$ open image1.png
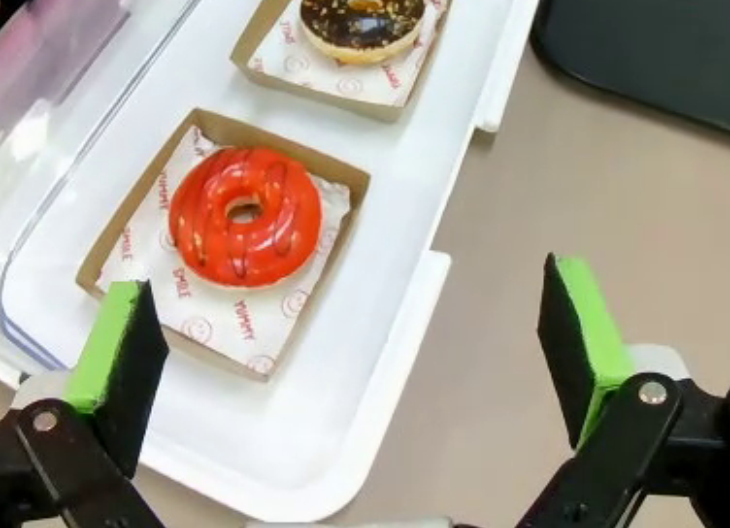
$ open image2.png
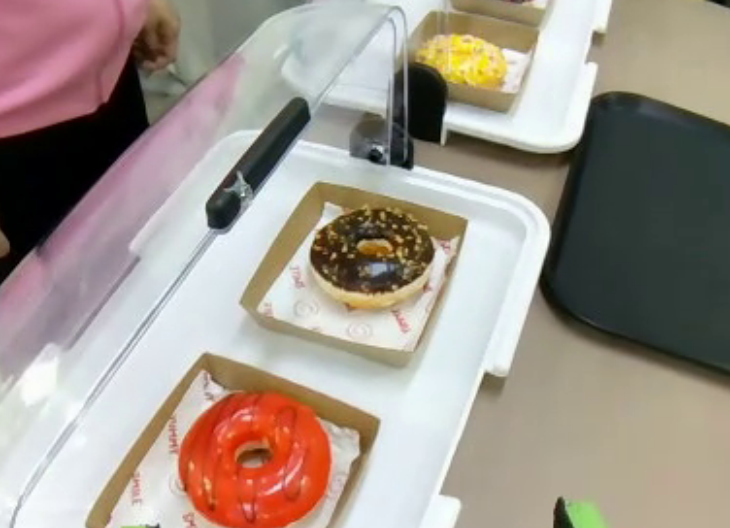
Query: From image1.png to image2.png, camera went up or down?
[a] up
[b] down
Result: [a] up
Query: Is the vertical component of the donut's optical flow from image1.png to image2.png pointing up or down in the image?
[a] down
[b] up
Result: [a] down
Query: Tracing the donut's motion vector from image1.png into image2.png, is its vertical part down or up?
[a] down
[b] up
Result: [a] down
